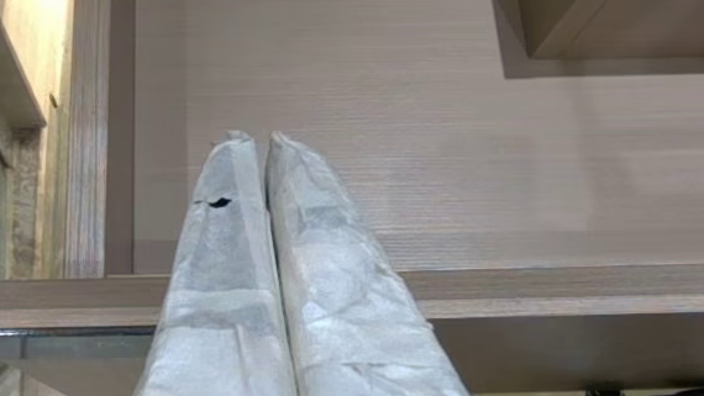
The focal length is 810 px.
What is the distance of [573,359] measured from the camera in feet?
1.171

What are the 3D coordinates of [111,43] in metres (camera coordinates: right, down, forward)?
(-0.112, -0.072, 0.357)

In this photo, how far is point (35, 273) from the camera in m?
0.600

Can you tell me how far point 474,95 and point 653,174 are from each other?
11.0 centimetres

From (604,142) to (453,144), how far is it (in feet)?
0.289

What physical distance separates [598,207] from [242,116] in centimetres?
20.8

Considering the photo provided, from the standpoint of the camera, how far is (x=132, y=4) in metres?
0.454

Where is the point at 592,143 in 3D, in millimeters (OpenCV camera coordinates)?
(134, -32, 498)

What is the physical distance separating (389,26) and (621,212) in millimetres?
171

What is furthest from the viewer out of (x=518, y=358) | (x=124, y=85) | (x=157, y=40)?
(x=157, y=40)

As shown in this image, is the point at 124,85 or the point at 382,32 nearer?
the point at 124,85

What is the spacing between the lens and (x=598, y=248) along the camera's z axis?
18.83 inches

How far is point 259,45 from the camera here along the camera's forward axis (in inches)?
19.01

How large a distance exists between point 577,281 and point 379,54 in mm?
246

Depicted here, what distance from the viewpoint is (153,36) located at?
0.473m

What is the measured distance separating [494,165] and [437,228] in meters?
0.052

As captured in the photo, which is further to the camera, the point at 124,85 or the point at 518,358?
the point at 124,85

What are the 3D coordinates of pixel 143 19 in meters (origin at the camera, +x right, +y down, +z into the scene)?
(-0.129, -0.111, 0.475)

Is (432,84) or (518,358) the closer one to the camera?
(518,358)

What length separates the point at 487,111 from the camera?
1.617ft

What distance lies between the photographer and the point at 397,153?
474mm

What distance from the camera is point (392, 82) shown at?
489 millimetres

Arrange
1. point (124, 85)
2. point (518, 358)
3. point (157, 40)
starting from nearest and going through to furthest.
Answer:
point (518, 358)
point (124, 85)
point (157, 40)
